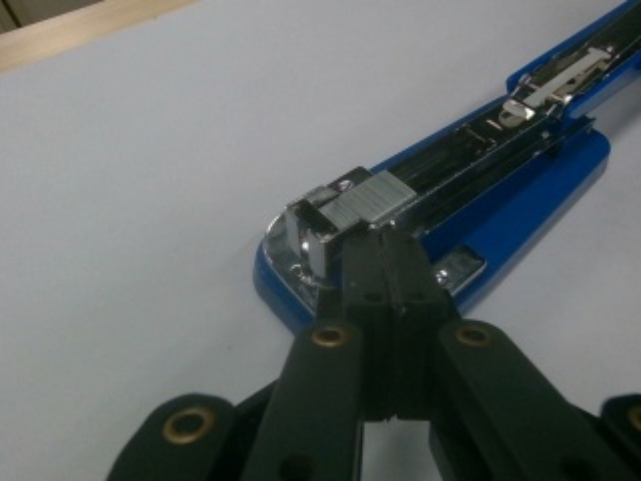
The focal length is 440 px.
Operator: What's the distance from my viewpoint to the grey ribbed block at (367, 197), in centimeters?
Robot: 10.3cm.
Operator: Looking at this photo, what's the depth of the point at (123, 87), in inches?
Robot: 8.2in.
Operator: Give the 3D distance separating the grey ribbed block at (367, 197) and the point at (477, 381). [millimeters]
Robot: 53mm.
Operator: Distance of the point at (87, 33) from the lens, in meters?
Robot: 0.287m.
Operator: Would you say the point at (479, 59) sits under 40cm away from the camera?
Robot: Yes.
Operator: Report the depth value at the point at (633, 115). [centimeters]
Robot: 18.1cm.
